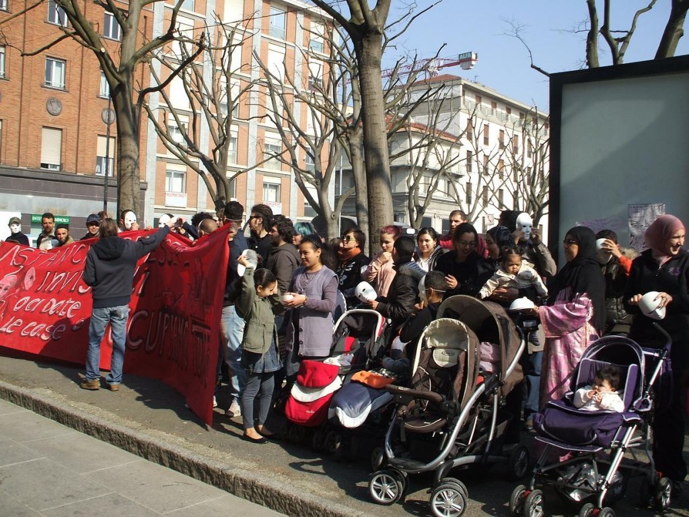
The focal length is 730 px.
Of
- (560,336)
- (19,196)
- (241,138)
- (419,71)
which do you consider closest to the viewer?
(560,336)

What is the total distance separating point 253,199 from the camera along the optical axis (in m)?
51.2

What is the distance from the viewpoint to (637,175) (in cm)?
849

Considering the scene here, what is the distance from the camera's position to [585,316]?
5.65 m

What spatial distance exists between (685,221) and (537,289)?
2582 mm

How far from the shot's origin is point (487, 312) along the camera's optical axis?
5.78 m

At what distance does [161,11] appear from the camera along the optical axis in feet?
140

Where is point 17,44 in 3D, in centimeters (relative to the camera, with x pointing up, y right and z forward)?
(1066, -1634, 3631)

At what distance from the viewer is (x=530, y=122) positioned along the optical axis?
46125mm

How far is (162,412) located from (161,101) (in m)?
40.5

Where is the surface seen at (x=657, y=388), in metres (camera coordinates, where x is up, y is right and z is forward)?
(-0.92, 2.23, 5.19)

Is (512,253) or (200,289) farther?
(200,289)

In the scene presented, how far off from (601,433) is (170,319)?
538 cm

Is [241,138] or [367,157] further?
[241,138]

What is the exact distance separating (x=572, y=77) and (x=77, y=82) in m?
34.7

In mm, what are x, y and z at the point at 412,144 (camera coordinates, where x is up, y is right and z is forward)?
(8932, 5349, 56969)

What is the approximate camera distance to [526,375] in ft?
22.7

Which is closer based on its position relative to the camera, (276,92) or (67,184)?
(276,92)

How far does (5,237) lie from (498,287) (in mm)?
11150

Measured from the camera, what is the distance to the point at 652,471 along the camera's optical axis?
4.83 m

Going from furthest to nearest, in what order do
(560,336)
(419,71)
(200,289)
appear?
(419,71)
(200,289)
(560,336)

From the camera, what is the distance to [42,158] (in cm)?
3694

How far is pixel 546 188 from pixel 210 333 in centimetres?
3315
